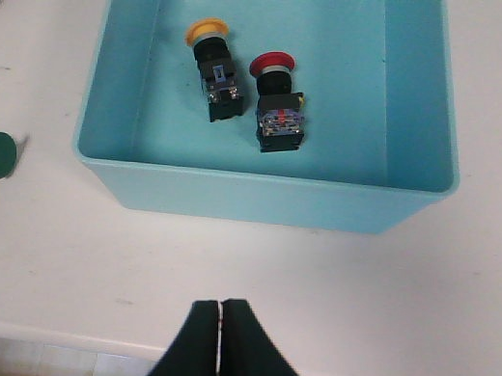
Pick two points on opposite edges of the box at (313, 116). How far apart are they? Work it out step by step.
Physical size ~ 23.1 cm
Edge pixels: (81, 116), (453, 116)
Apparent size = 453 - 81 = 372 px
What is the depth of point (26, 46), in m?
0.442
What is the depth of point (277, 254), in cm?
37.2
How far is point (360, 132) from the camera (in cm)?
40.2
